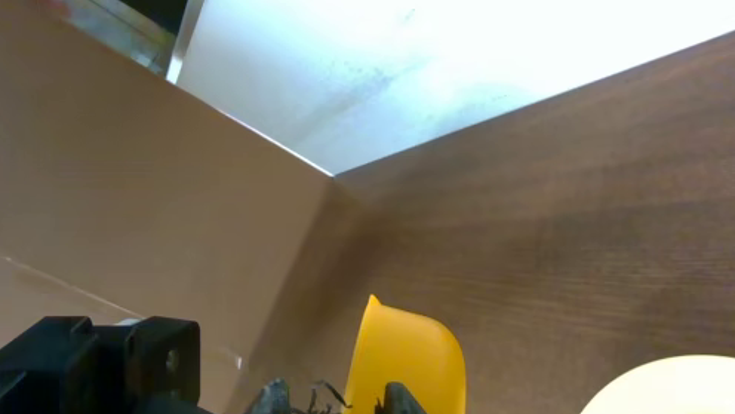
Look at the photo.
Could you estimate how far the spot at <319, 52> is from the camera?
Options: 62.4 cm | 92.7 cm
62.4 cm
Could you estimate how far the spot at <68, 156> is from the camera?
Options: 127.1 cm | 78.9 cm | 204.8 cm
78.9 cm
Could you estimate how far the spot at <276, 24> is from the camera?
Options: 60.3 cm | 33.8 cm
60.3 cm
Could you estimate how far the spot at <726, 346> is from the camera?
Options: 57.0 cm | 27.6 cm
27.6 cm
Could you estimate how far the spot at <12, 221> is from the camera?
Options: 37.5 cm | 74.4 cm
74.4 cm
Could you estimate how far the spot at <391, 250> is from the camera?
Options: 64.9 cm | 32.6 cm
64.9 cm
